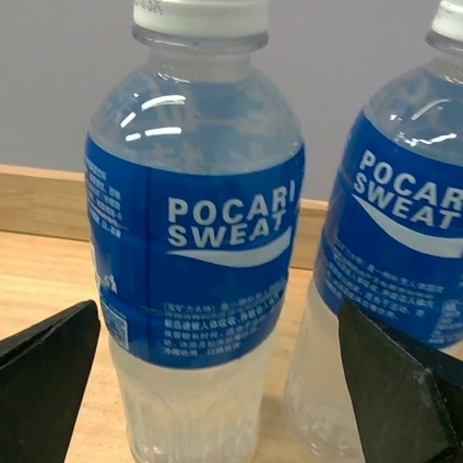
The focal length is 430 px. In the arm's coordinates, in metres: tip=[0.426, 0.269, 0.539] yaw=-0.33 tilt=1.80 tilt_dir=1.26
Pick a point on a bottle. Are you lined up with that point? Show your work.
Bottle: pixel (449, 169)
Going straight down, the gripper lands at: (216, 312)
Gap right in the image ≈ 0.060 m
Gap up in the image ≈ -0.004 m
Image right, in the arm's axes = (cos(yaw), sin(yaw)) = (cos(-0.33), sin(-0.33)) = (0.946, -0.324)
Image up, in the arm's axes = (-sin(yaw), cos(yaw)) = (0.324, 0.946)
Move = gap right × image right + gap up × image up = 0.060 × (0.946, -0.324) + (-0.004) × (0.324, 0.946) = (0.055, -0.023) m
Target = tip + move = (0.426, 0.269) + (0.055, -0.023) = (0.481, 0.246) m
Distance to move = √(0.055² + (-0.023)²) = 0.060 m
Lined up (within 0.02 m)? 0.060 ≥ 0.02, so no
